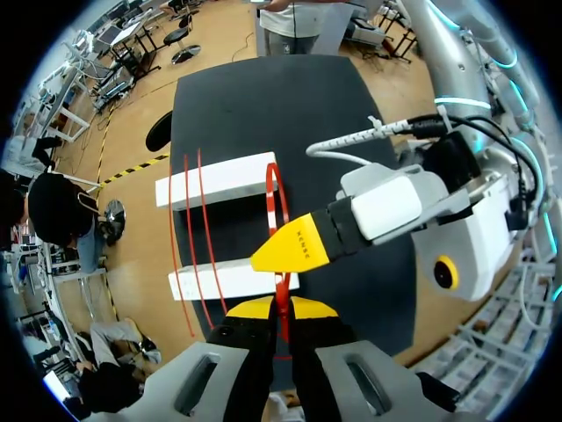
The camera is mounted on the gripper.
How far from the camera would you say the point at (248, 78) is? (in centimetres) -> 49.1 centimetres
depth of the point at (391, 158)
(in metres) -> 0.500 metres
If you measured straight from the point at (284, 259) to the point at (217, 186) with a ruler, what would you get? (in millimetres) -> 304 millimetres
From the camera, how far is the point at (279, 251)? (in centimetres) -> 9.7 centimetres
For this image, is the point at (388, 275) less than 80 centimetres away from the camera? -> yes
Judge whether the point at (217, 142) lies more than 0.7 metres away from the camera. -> no
